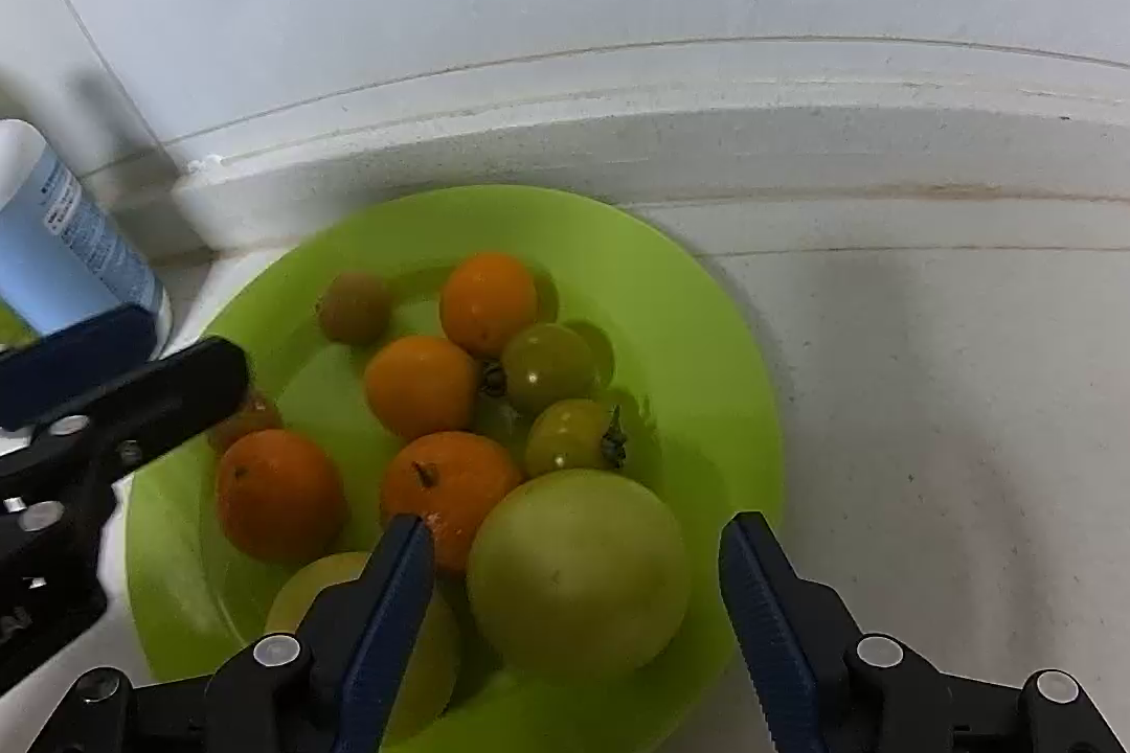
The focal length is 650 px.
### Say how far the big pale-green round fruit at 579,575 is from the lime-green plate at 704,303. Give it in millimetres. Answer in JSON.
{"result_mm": 103}

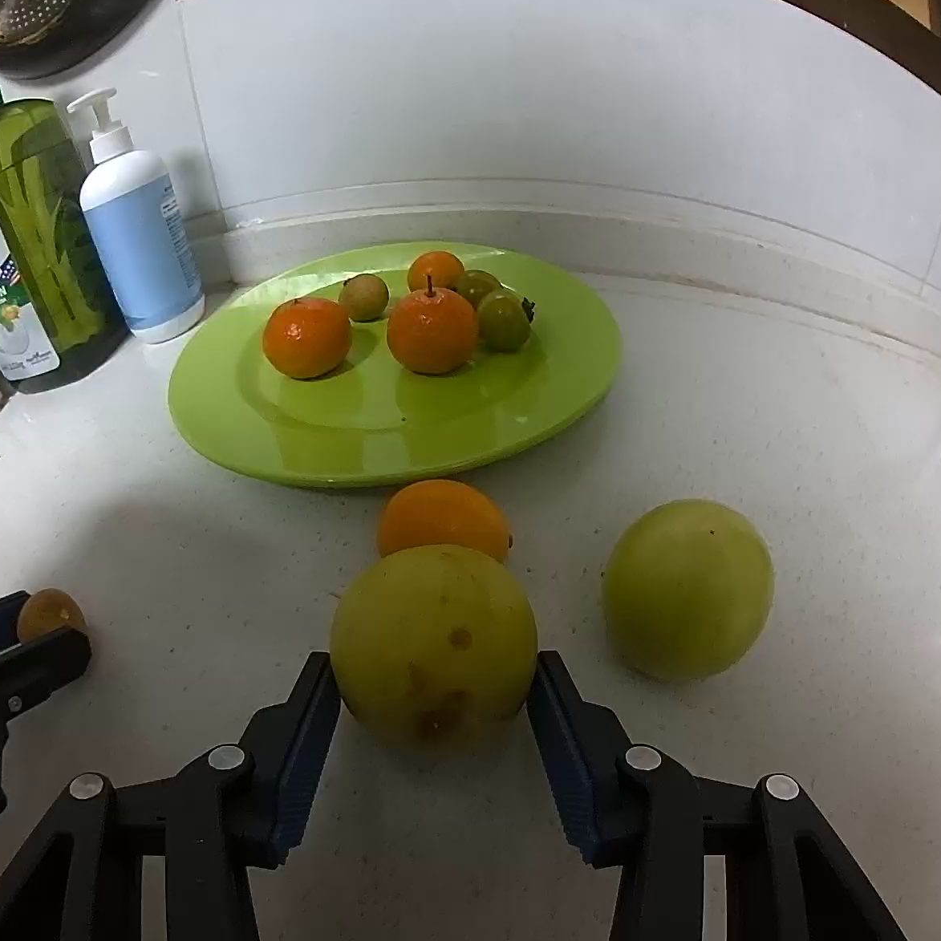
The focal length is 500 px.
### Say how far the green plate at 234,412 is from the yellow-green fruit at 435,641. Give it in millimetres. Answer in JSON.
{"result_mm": 155}

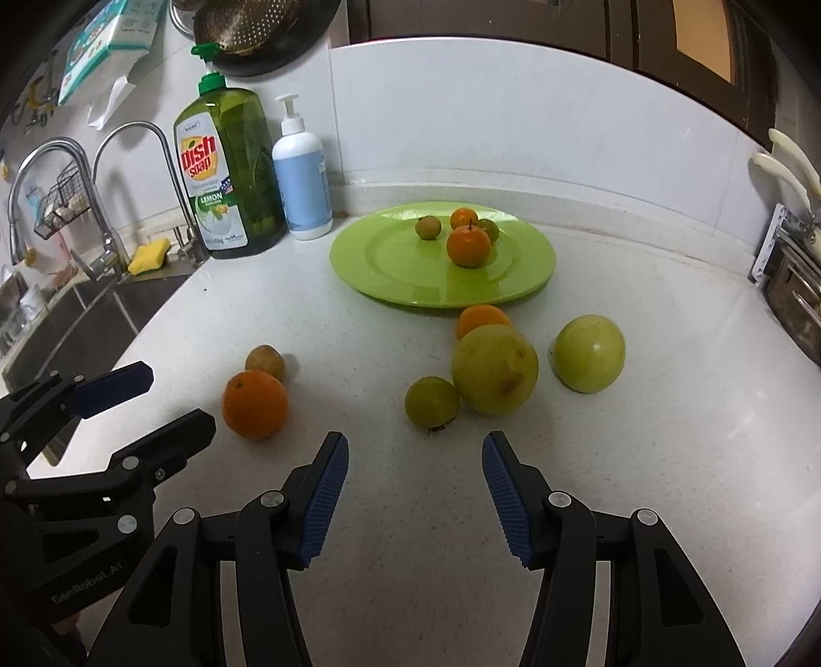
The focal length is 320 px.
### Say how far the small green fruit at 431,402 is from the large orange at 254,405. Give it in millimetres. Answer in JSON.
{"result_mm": 96}

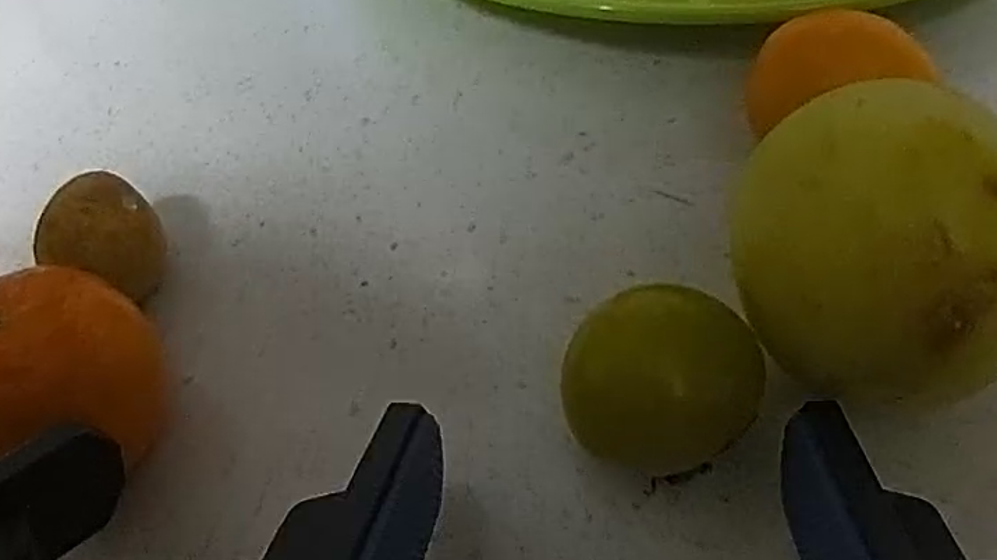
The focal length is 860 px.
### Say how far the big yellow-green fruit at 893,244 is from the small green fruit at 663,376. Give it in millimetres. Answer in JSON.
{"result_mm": 36}

